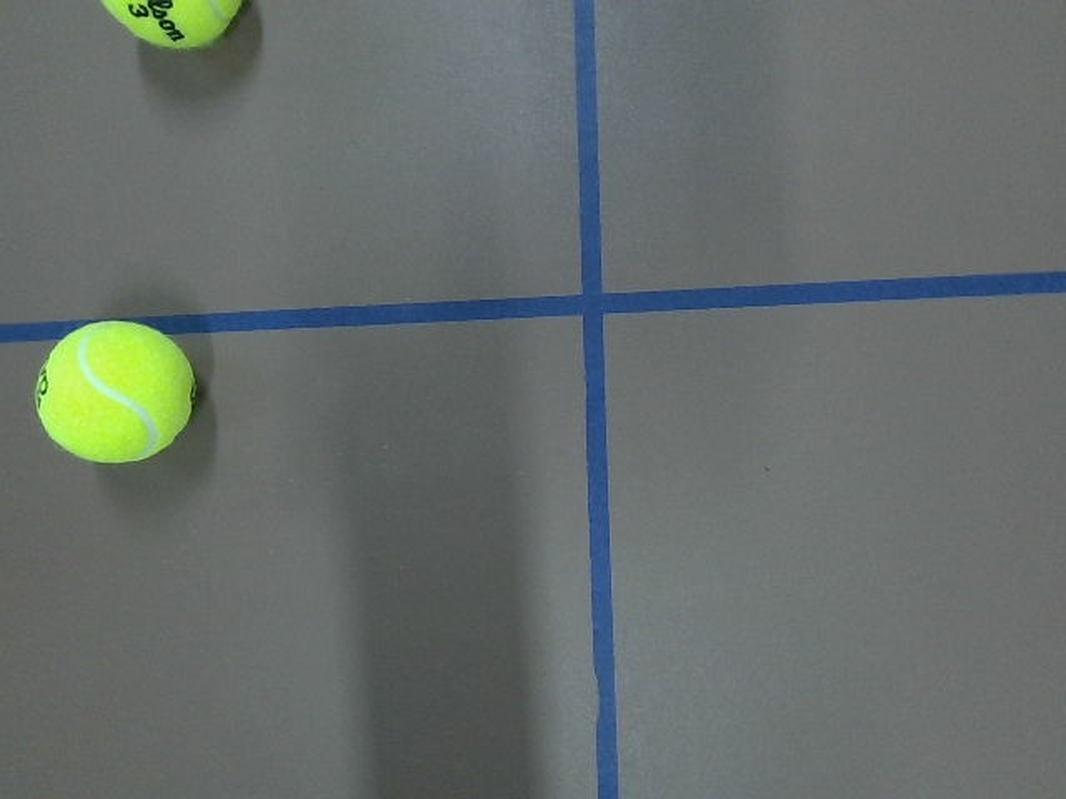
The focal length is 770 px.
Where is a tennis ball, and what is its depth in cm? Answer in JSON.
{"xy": [117, 387], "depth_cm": 34.1}
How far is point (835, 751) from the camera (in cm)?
36.8
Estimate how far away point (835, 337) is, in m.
0.370
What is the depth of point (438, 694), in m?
0.387
